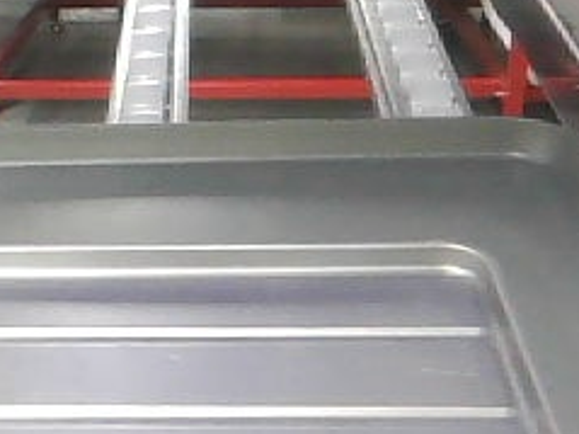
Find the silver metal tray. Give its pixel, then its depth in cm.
(8, 328), 43.9 cm
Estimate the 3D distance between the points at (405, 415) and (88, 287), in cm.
14.2
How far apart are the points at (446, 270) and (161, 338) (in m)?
0.117
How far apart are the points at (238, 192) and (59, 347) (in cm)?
13.6
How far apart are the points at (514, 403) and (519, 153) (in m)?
0.182
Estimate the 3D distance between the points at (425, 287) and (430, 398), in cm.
6.7
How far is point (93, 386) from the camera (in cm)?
40.9
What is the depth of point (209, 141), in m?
0.550
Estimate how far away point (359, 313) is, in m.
0.439
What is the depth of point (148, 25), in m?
0.721
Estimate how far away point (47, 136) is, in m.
0.552
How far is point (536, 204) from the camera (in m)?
0.511
